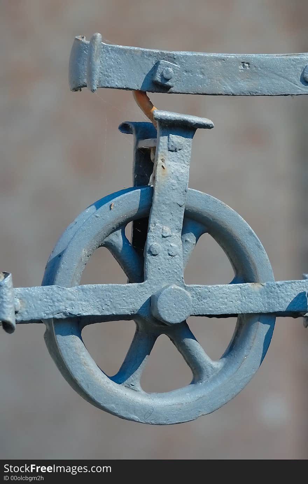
| the horizontal metal bar at x=79, y=302 z-depth | 100.5 cm |
| viewer distance to the pulley spoke at x=135, y=359 | 105.5 cm |
| the central bolt depth (from camera) | 102.5 cm |
| the surface at x=93, y=229 range from camera | 101.6 cm |
| depth reading for the metal pulley wheel rim | 107.0 cm |
| depth reading for the surface at x=142, y=57 | 102.0 cm |
| 3D distance between the pulley spoke at x=135, y=359 and the metal pulley wheel rim at x=232, y=356 | 9.0 cm |
| lens-to-surface at x=275, y=306 distance | 106.5 cm |
